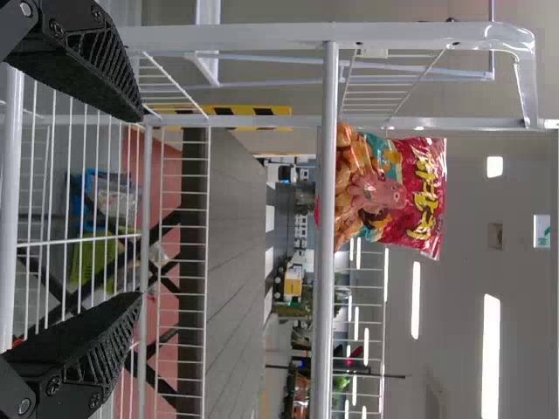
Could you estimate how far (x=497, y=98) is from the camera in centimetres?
144.8

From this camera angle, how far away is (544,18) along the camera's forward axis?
144.0cm

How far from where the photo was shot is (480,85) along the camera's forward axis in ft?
4.785

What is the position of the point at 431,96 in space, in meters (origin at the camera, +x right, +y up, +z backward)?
(0.661, 0.477, -1.481)

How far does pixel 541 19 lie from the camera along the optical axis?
1.441m

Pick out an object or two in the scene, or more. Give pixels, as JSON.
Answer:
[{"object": "bag", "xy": [389, 188]}]

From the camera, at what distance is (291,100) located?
1.549m

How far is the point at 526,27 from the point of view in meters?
1.447

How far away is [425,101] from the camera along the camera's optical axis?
148.3 centimetres

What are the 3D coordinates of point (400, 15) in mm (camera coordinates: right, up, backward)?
(539, 848, -1509)

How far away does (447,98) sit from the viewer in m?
1.473
